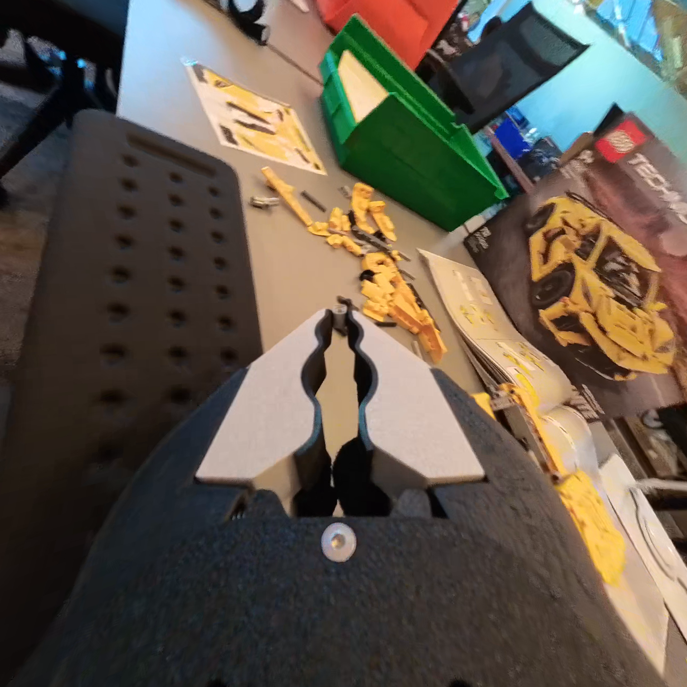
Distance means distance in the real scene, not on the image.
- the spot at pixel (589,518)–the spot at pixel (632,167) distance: 472 millimetres
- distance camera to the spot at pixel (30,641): 82 millimetres
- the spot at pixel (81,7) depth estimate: 557 millimetres
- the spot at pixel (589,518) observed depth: 210 millimetres
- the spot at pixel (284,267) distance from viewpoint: 242 millimetres
